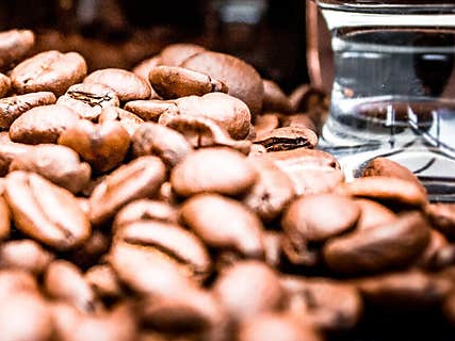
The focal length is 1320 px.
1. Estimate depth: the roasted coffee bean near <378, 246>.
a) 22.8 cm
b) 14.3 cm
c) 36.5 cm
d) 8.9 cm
b
